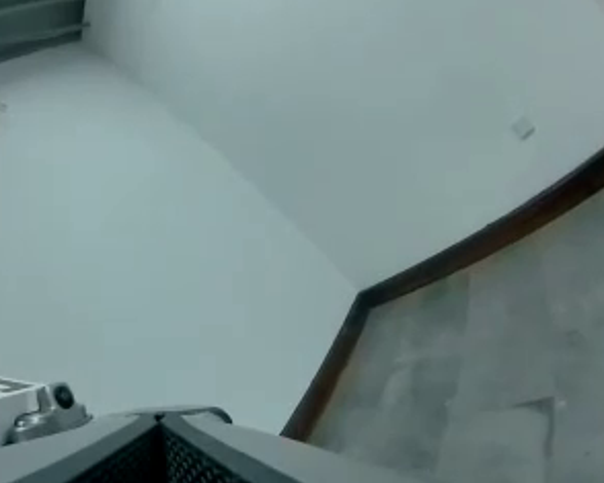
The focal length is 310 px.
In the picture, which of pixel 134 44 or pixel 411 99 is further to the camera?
pixel 134 44

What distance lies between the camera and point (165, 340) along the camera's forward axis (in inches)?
52.45

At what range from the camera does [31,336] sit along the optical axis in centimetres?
92.7

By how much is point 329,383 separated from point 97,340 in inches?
52.76

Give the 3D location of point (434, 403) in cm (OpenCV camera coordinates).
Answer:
(58.1, 63.1, 125.8)

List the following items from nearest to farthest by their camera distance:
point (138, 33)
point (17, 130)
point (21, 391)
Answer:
point (21, 391) < point (17, 130) < point (138, 33)

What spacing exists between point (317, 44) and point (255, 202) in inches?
40.97

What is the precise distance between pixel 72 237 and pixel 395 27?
1.862m

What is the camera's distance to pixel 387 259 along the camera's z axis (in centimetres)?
209.5

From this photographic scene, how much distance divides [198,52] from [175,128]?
555mm

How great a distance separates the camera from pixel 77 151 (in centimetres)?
148.4

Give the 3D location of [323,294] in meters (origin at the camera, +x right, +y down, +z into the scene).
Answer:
(0.147, 0.344, 2.118)

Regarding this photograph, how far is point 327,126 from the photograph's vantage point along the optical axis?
180.7 cm

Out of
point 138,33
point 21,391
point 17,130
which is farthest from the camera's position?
point 138,33

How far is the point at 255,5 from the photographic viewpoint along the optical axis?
1547 millimetres

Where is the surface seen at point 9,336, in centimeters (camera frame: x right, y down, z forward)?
(-117.4, 40.4, 85.8)

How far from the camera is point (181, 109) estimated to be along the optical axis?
6.921 feet

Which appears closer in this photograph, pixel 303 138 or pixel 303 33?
pixel 303 33

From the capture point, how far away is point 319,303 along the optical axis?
2.061m

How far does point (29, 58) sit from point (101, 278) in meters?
2.008

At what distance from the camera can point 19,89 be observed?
1.422 m

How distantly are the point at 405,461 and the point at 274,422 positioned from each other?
27.19 inches

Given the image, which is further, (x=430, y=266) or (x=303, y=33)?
(x=430, y=266)
